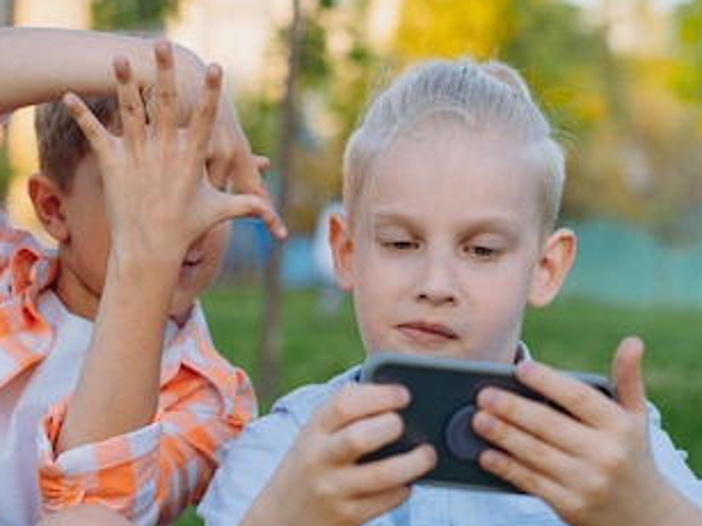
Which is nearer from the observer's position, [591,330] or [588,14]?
[591,330]

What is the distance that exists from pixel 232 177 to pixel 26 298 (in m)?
0.42

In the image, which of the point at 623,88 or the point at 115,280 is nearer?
the point at 115,280

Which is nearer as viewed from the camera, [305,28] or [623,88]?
[305,28]

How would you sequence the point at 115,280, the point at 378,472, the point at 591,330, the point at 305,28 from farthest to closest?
the point at 591,330, the point at 305,28, the point at 115,280, the point at 378,472

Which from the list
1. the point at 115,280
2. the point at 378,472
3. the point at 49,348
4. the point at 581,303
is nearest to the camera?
the point at 378,472

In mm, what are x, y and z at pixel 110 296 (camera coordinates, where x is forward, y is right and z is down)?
(2008, -342, 47)

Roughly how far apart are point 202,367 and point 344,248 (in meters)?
0.37

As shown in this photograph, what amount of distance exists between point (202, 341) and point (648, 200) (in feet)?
111

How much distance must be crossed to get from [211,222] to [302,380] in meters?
6.21

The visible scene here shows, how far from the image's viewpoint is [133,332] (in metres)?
2.00

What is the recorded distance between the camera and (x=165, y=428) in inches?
87.7

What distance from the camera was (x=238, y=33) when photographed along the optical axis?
5693cm

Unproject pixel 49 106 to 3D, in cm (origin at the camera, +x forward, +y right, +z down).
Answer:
(250, -54, -28)

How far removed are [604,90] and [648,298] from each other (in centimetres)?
572

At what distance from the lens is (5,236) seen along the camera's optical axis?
2.61 metres

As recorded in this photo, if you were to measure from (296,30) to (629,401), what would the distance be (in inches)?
216

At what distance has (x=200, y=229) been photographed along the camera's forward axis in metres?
2.04

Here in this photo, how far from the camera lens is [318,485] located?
4.97ft

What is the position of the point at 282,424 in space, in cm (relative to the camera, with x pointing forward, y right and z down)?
(200, -10, 23)

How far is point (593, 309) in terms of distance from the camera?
22.4 m

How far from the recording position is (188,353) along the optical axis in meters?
2.34

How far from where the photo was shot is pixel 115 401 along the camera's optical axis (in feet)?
6.61
